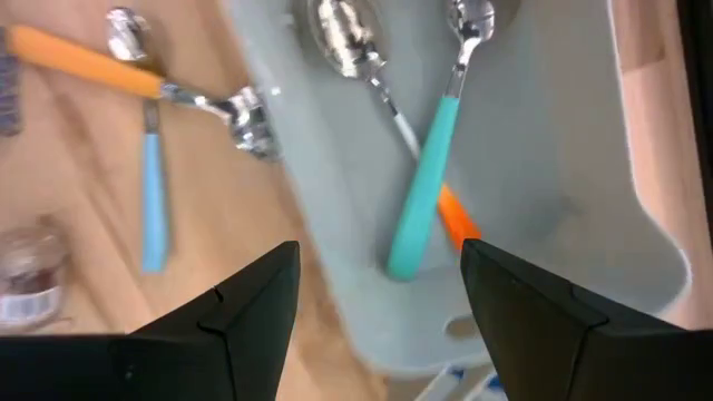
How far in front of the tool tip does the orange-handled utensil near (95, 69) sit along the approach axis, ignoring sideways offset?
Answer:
About 12.5 cm along the axis.
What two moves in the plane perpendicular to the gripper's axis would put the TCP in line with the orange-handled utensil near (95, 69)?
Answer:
Move 16.1 cm left and 5.3 cm up.
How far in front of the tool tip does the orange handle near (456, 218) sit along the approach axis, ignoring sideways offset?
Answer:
About 10.0 cm along the axis.
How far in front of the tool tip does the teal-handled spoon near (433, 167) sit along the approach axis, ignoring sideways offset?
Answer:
About 9.9 cm along the axis.
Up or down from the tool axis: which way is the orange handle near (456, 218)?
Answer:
Shift down.
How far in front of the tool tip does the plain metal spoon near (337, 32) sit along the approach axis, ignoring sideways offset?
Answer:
About 10.6 cm along the axis.
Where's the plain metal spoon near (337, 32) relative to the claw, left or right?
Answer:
Going by the photo, left.
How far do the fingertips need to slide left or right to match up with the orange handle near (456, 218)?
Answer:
4.8 cm right, more or less.
